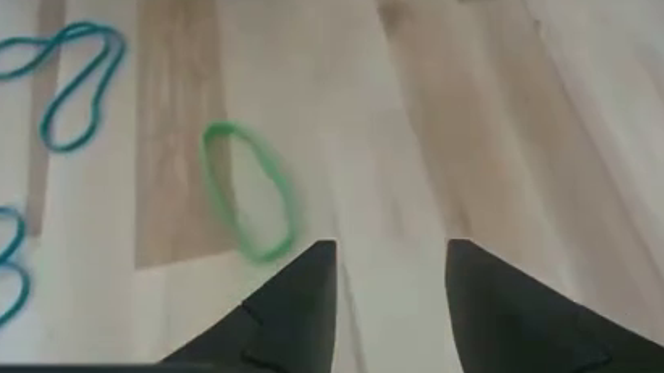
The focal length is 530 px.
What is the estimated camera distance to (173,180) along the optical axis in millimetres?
247

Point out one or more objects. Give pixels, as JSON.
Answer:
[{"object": "green band", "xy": [247, 191]}]

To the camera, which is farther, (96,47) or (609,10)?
(96,47)

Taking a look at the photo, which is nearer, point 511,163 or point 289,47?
point 511,163

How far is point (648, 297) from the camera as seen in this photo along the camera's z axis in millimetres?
202

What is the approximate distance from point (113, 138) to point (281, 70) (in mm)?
90

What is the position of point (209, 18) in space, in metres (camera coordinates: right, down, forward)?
(-0.069, -0.094, 0.293)

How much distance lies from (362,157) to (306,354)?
177 millimetres

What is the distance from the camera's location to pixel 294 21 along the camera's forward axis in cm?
28.5

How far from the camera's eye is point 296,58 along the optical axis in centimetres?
27.3

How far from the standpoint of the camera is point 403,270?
0.712 ft

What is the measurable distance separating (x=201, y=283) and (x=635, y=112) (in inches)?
8.29

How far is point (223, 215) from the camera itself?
0.236 meters

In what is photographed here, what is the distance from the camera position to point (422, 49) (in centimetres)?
26.9

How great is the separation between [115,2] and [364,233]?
0.206 metres

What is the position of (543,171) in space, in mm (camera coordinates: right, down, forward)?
(94, -6, 231)

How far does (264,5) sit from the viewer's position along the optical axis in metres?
0.293

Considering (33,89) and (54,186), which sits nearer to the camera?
(54,186)
